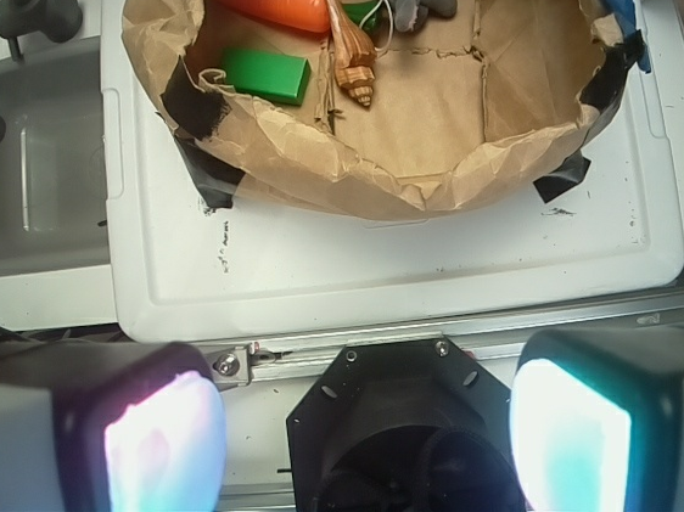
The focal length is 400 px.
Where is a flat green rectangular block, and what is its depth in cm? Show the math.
Location: (265, 74)
Edges: (221, 67), (306, 83)
Size in the image = sqrt((306 - 221)**2 + (83 - 67)**2) = 86 px
True size ~ 6.1 cm
Distance = focal length * true size / size in the image = 400 * 6.1 / 86 = 28.4 cm
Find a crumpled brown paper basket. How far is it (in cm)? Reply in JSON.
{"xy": [348, 178], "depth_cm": 15.7}
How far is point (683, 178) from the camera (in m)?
0.276
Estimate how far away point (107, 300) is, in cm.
29.7
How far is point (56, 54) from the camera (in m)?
0.314
